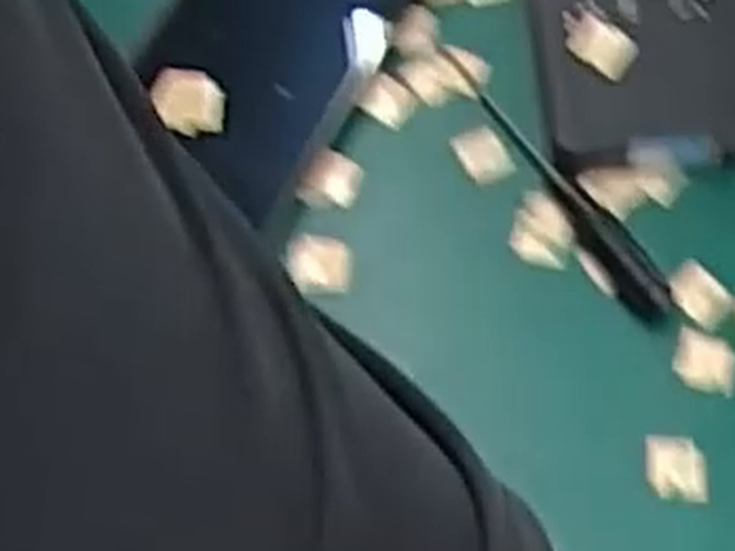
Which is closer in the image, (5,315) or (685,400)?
(5,315)

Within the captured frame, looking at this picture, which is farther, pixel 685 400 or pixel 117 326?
pixel 685 400

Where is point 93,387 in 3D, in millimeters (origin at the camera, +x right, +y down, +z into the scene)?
(-46, 19, 235)

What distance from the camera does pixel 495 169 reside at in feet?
1.558

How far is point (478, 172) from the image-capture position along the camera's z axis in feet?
1.563

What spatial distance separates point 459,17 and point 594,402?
0.146 m

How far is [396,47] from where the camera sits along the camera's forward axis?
0.493 metres

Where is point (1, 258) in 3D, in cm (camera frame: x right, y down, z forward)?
(-5.8, -0.3, 22.3)

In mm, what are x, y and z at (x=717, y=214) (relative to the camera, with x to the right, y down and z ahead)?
(121, -21, 471)

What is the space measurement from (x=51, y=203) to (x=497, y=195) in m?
0.268

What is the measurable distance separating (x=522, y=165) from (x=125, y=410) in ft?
0.841

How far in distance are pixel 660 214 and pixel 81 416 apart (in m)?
0.278

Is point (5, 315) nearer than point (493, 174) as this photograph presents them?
Yes

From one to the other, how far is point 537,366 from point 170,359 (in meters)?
0.260

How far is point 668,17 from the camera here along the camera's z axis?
1.585 feet

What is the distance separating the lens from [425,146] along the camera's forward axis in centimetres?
47.8

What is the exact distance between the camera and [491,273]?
18.48 inches

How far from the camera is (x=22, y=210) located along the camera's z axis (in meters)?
0.221

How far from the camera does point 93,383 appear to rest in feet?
0.772

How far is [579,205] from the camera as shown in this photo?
458mm

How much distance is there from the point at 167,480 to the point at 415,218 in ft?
0.805
